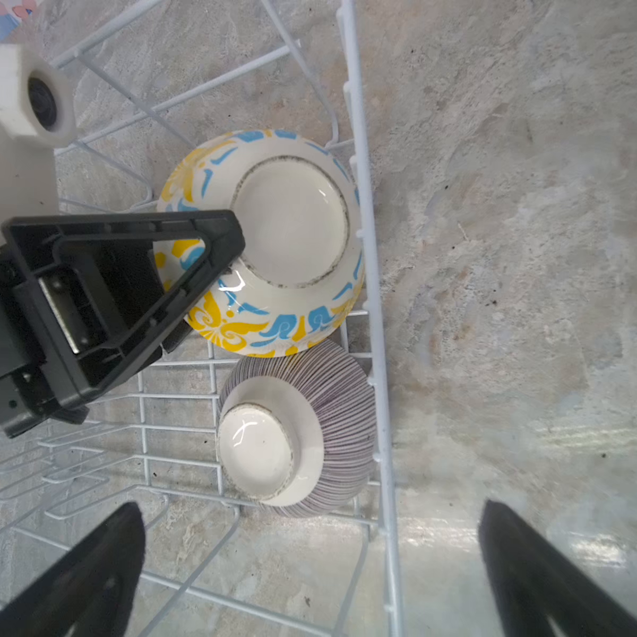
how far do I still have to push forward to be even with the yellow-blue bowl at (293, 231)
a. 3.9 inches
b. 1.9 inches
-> a
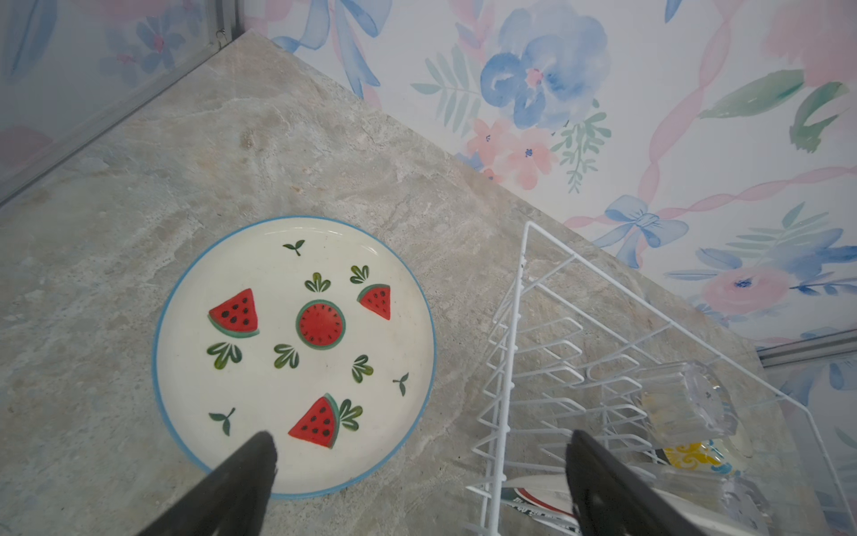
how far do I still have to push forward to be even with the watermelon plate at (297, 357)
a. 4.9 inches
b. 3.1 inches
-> a
